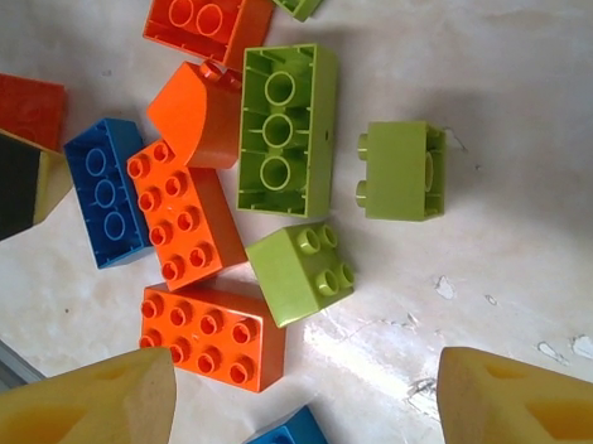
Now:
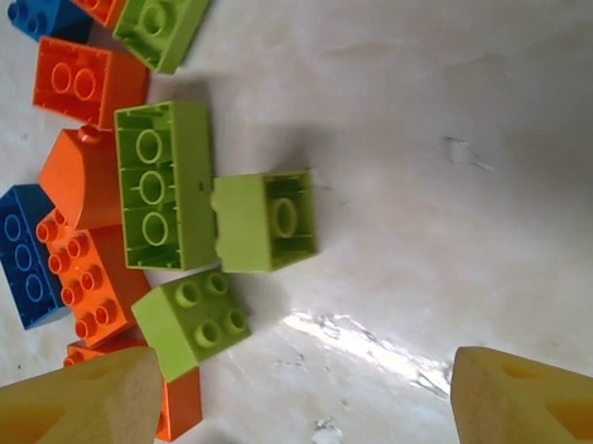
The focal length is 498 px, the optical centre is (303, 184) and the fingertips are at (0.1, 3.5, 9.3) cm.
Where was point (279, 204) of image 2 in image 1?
[429, 156]
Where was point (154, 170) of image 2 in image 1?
[283, 113]
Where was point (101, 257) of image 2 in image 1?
[200, 199]
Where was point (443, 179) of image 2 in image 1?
out of view
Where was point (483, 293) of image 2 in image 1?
out of view
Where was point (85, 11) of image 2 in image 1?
out of view
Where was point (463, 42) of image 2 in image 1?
out of view
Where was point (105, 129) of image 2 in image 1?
[229, 67]
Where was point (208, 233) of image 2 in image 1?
[327, 185]
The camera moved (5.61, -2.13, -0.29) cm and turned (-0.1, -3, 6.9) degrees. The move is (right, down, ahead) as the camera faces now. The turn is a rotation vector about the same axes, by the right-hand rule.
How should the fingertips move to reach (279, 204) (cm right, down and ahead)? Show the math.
In image 1: (429, 156)
Lens distortion: small
Corrected for the turn = (429, 156) rotated by (0.1, 3, -6.9) degrees = (453, 138)
Parallax in x = 453 - 279 = 174 px
Pixels from centre = 453 - 303 = 150 px
Depth = (focal length × move right - pixels from centre × move ahead) / parallax = (498 × 5.61 - 150 × (-0.29)) / 174 = (2793.78 - (-43.5)) / 174 = 2837.28 / 174 = 16.3 cm
Right of the camera = (x - centre x) × depth / focal length = (279 - 303) × 16.3 / 498 = -0.8 cm
Down from the camera = (y - centre y) × depth / focal length = (204 - 184) × 16.3 / 498 = 0.7 cm
Offset = (right, down, depth) - fingertips = (-0.8, 0.7, 16.3) - (0.1, 3.5, 9.3) = (-0.9, -2.8, 7.0) cm
Between the fingers? no
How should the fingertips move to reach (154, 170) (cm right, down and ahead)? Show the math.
In image 1: (283, 113)
Lens distortion: small
Corrected for the turn = (283, 113) rotated by (0.1, 3, -6.9) degrees = (301, 114)
Parallax in x = 301 - 154 = 147 px
Pixels from centre = 301 - 303 = -2 px
Depth = (focal length × move right - pixels from centre × move ahead) / parallax = (498 × 5.61 - (-2) × (-0.29)) / 147 = (2793.78 - 0.58) / 147 = 2793.2 / 147 = 19.0 cm
Right of the camera = (x - centre x) × depth / focal length = (154 - 303) × 19.0 / 498 = -5.7 cm
Down from the camera = (y - centre y) × depth / focal length = (170 - 184) × 19.0 / 498 = -0.5 cm
Offset = (right, down, depth) - fingertips = (-5.7, -0.5, 19.0) - (0.1, 3.5, 9.3) = (-5.8, -4.0, 9.7) cm
Between the fingers? no
